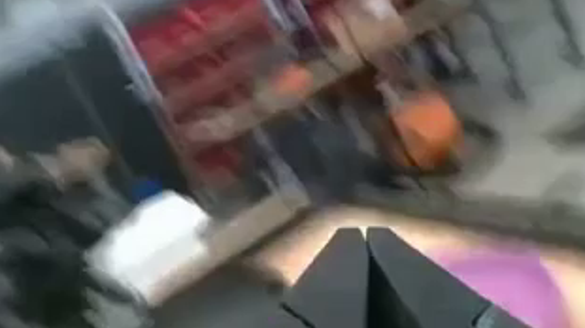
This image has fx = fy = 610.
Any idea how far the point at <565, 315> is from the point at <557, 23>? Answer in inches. ~185 inches
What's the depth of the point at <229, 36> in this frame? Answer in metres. ~3.98 metres
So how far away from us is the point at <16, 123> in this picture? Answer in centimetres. ~375 centimetres
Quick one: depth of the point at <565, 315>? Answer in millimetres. ~404 millimetres
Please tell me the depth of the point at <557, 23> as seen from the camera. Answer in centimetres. ~455 centimetres
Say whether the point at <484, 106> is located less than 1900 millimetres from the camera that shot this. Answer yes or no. No
